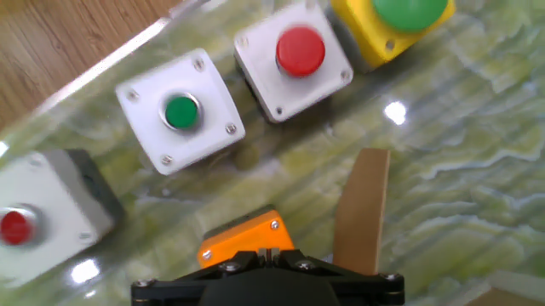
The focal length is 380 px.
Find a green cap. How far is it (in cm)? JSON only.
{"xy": [410, 15], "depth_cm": 30.7}
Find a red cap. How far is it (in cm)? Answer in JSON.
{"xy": [300, 47], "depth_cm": 28.8}
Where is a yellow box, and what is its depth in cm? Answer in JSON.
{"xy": [375, 35], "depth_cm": 32.0}
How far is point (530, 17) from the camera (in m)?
0.409
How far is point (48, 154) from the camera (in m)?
0.289
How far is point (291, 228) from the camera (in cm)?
38.7
